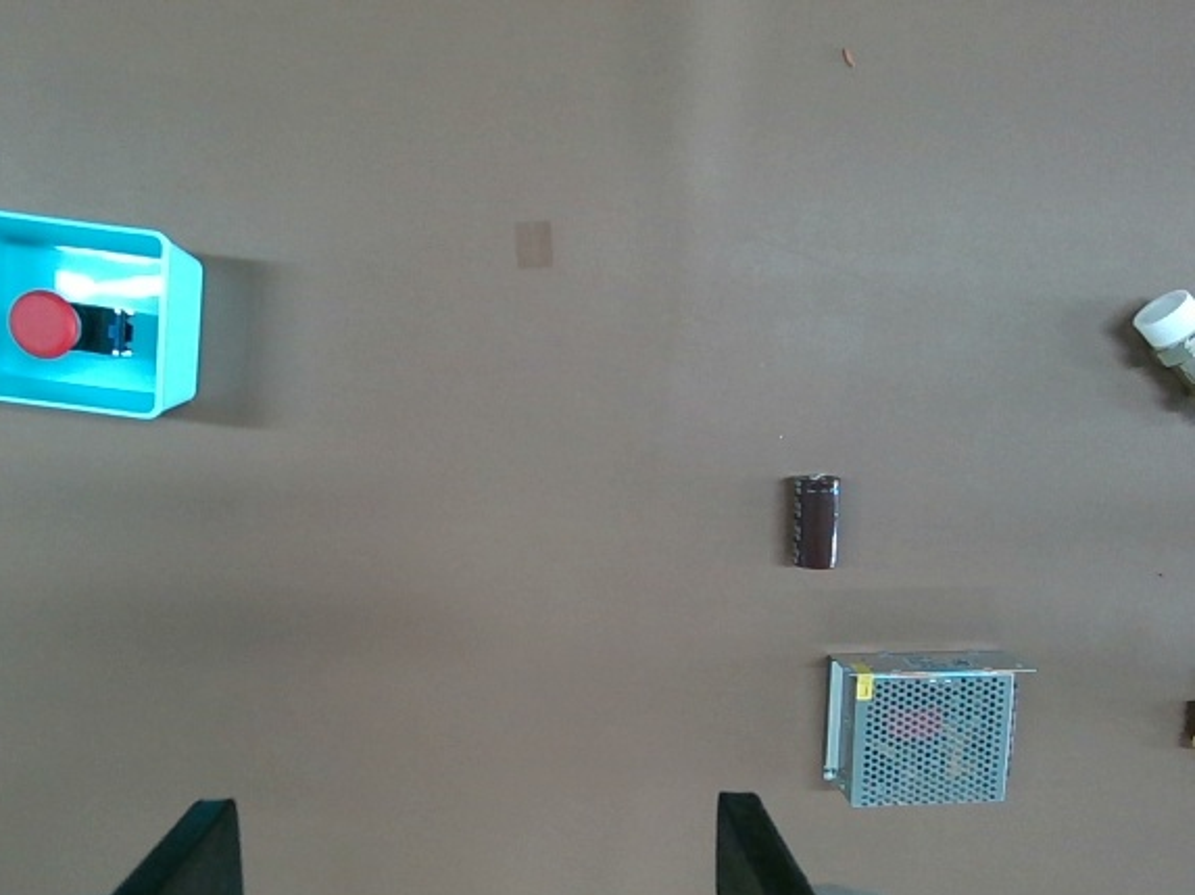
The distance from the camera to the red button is 46.2 centimetres.
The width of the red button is 3.9 centimetres.
